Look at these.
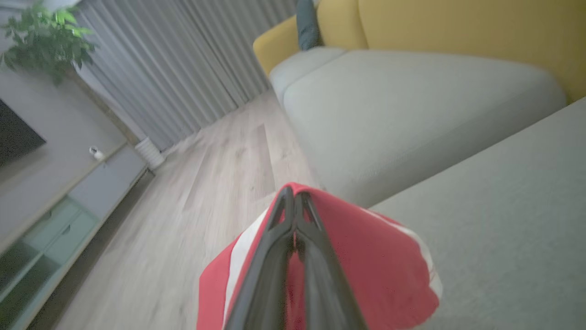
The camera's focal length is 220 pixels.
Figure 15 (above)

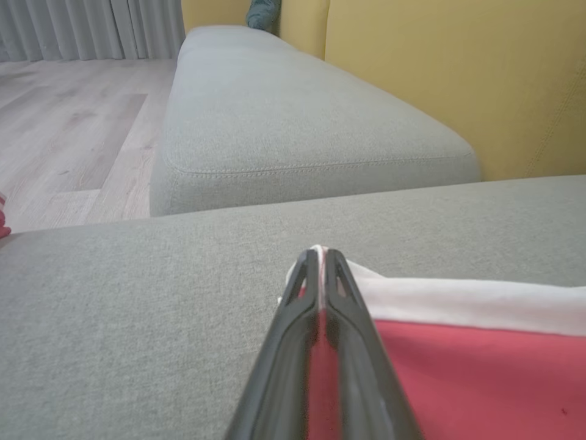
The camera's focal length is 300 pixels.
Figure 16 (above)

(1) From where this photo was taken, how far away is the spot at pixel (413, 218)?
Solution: 251 mm
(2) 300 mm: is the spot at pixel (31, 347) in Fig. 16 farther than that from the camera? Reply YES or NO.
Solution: NO
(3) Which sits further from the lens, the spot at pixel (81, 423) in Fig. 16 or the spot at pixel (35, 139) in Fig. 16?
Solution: the spot at pixel (35, 139) in Fig. 16
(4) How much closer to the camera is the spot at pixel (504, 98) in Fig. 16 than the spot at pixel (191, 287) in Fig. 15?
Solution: 465 mm
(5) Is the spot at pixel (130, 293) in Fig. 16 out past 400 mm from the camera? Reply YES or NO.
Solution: NO
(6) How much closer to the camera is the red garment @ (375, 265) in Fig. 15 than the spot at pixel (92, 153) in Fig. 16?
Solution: 1113 mm
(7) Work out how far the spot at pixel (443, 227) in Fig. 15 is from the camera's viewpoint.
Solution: 284 mm
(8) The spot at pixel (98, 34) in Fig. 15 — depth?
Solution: 2776 mm
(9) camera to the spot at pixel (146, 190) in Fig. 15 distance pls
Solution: 2442 mm
